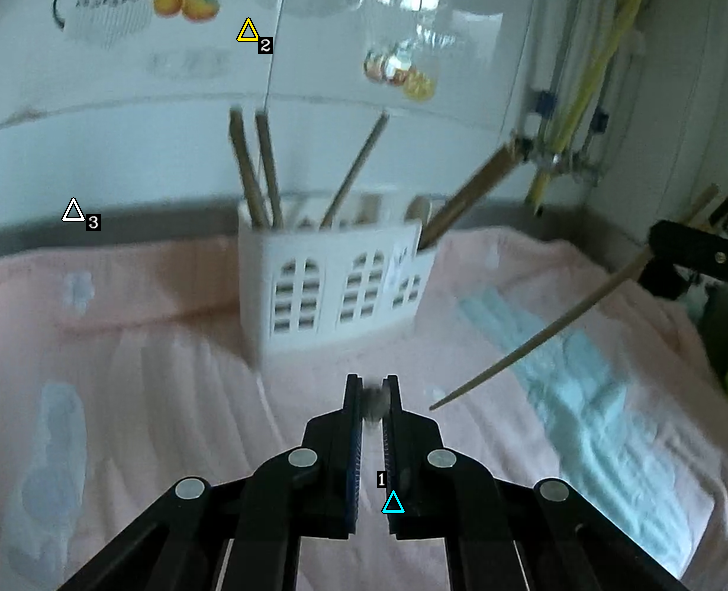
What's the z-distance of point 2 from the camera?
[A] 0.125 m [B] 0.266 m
B
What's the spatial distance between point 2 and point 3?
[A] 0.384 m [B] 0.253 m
B
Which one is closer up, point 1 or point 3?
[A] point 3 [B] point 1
B
